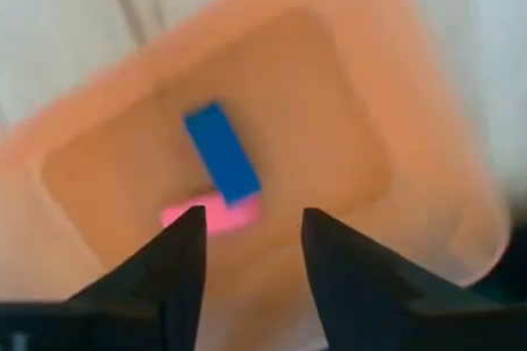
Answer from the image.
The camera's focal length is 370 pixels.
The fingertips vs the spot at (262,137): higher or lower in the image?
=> Lower.
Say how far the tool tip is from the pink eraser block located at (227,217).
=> 90 mm.
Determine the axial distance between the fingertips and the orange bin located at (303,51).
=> 83 mm.
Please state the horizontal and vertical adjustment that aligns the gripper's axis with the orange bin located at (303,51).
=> 25 mm to the right; 41 mm up.
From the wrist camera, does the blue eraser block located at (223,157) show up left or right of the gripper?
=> Left.
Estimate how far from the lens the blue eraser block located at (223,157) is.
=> 181 mm.
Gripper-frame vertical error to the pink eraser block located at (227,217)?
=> 44 mm down.
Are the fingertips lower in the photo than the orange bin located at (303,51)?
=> Yes.
